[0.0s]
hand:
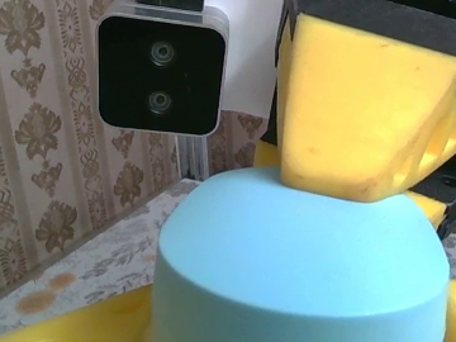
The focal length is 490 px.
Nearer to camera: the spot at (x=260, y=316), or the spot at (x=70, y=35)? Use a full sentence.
The nearer to the camera, of the spot at (x=260, y=316) and the spot at (x=70, y=35), is the spot at (x=260, y=316).
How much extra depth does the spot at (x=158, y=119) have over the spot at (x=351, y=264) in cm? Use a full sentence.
The depth gap between the spot at (x=351, y=264) and the farther spot at (x=158, y=119) is 11.4 cm.
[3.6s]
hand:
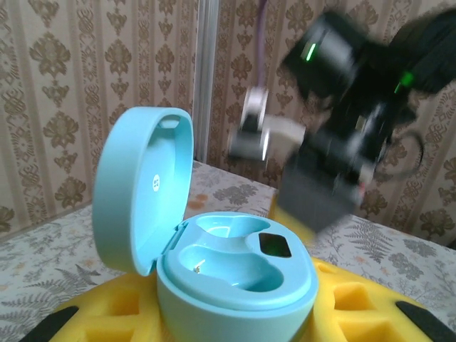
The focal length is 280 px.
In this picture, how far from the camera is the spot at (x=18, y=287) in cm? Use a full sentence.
From the viewpoint of this photo, the spot at (x=18, y=287) is 38.6 cm away.
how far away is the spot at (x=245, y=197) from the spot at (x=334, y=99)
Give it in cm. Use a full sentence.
distance from the spot at (x=334, y=99) to the spot at (x=245, y=197) is roughly 45.7 cm
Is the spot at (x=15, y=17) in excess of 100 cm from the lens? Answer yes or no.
No.
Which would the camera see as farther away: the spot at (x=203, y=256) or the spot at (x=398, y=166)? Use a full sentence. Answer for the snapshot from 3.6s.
Of the spot at (x=203, y=256) and the spot at (x=398, y=166), the camera is farther from the spot at (x=398, y=166).
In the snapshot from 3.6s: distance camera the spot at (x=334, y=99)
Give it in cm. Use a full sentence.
The photo places the spot at (x=334, y=99) at a depth of 26.3 cm.
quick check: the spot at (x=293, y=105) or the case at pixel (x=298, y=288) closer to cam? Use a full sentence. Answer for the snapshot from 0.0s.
Of the spot at (x=293, y=105) and the case at pixel (x=298, y=288), the camera is closer to the case at pixel (x=298, y=288).
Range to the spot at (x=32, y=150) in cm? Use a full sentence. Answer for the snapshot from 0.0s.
The spot at (x=32, y=150) sits 65.8 cm from the camera.
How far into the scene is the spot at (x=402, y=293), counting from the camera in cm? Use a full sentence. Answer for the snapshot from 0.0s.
The photo places the spot at (x=402, y=293) at a depth of 5.9 cm.
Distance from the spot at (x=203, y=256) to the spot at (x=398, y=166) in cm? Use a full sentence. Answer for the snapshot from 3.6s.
The segment joining the spot at (x=398, y=166) and the spot at (x=203, y=256) has a length of 70.0 cm.
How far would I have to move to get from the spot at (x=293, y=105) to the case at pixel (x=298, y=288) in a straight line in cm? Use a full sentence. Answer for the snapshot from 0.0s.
The case at pixel (x=298, y=288) lies at a distance from the spot at (x=293, y=105) of about 3.6 cm.
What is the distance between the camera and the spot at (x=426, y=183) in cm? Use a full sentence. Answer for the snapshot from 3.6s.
The range from the camera to the spot at (x=426, y=183) is 62.5 cm.
